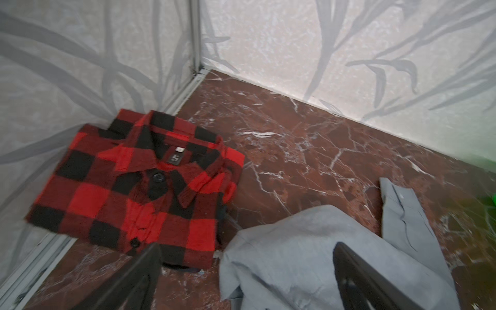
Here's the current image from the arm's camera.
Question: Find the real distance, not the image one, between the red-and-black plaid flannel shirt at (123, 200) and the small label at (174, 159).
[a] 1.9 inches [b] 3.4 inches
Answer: [b]

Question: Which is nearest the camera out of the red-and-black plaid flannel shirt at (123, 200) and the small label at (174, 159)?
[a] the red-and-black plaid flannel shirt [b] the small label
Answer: [a]

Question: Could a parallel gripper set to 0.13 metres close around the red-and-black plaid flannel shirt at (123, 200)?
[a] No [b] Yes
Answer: [a]

